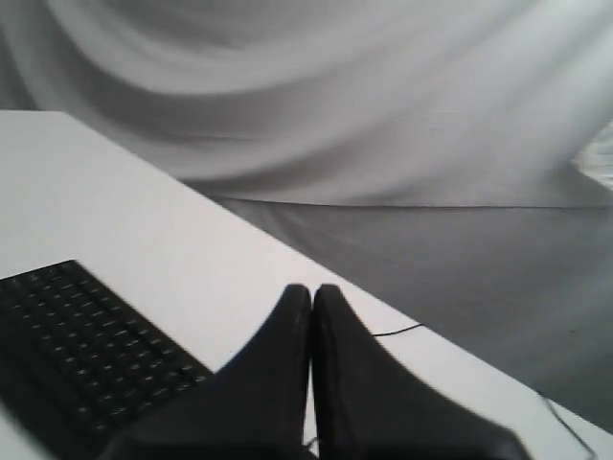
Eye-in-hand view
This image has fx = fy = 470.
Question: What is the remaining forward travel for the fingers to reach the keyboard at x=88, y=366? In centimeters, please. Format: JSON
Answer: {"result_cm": 24.9}

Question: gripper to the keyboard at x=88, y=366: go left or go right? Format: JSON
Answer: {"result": "left"}

